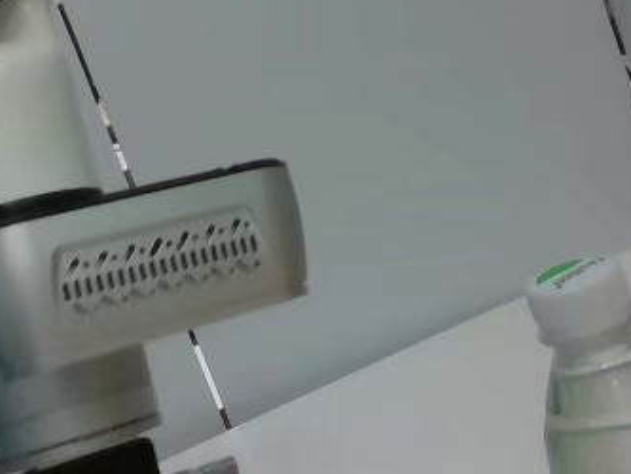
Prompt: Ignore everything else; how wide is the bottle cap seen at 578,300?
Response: about 3.2 centimeters

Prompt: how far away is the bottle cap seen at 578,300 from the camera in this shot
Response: about 36.8 centimeters

